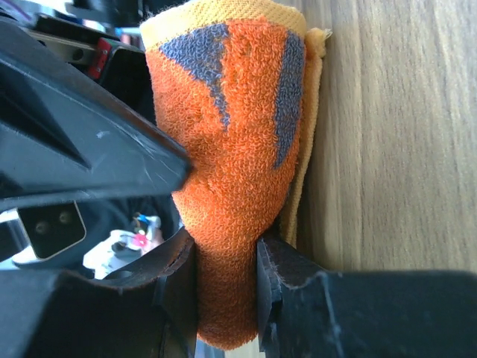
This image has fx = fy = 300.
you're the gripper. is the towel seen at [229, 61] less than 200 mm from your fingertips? Yep
